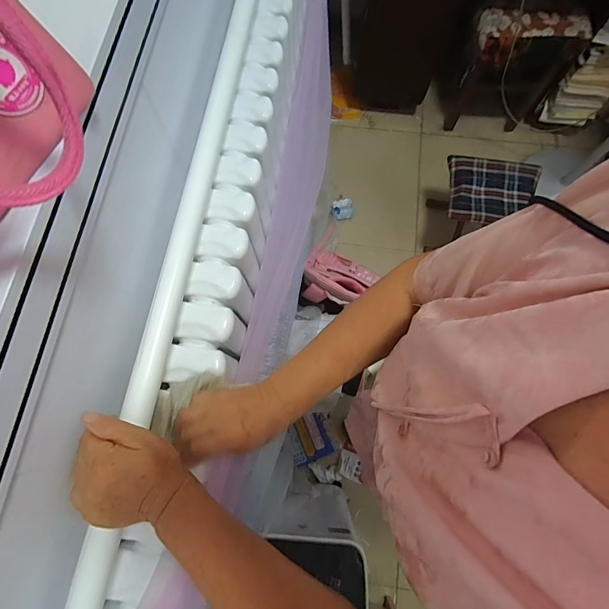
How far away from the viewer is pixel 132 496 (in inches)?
12.77

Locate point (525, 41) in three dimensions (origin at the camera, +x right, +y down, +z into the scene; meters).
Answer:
(0.761, -0.905, 1.239)

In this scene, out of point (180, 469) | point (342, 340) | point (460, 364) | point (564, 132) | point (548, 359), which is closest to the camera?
point (548, 359)

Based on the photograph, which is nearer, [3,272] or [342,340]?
[3,272]

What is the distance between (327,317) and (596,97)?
1.490 meters

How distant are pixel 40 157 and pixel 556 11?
1.729 m

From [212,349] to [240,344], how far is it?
0.391 feet

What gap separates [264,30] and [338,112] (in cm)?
121.3

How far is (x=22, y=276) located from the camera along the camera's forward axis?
27.0 cm

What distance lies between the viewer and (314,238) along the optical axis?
4.667 ft

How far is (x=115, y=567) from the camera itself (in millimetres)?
409

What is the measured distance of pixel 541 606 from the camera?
179 mm

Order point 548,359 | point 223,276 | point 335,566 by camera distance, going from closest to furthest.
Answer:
point 548,359, point 223,276, point 335,566

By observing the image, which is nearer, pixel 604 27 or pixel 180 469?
pixel 180 469

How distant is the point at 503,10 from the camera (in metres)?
1.262

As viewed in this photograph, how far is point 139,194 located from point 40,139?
0.569 feet

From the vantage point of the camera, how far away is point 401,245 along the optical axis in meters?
1.520

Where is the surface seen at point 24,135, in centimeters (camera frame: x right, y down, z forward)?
(-20.6, -12.4, 26.6)

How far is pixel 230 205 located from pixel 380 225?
112.5cm

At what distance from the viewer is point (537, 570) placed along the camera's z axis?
183 mm

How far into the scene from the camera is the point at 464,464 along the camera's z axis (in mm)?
248

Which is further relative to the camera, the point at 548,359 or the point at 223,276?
the point at 223,276

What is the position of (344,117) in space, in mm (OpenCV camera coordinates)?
(188, -890, 1718)
